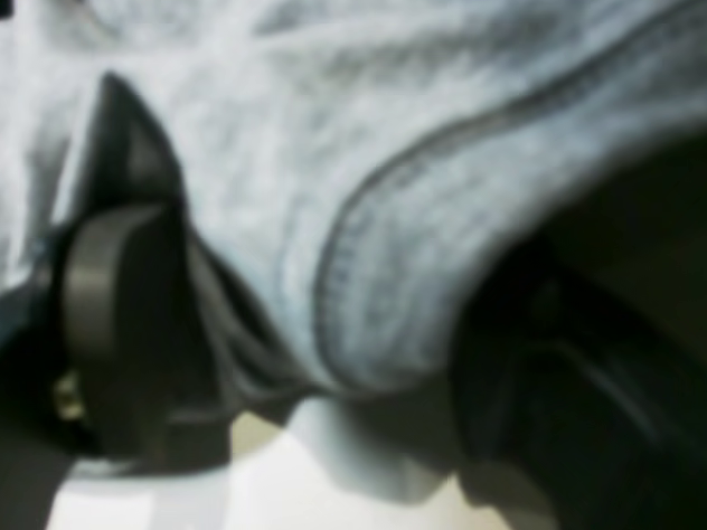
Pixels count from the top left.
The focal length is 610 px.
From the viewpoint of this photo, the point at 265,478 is 0.127 meters away.
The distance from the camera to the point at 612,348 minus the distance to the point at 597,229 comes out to -0.029 meters.
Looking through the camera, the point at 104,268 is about 0.079 meters away.
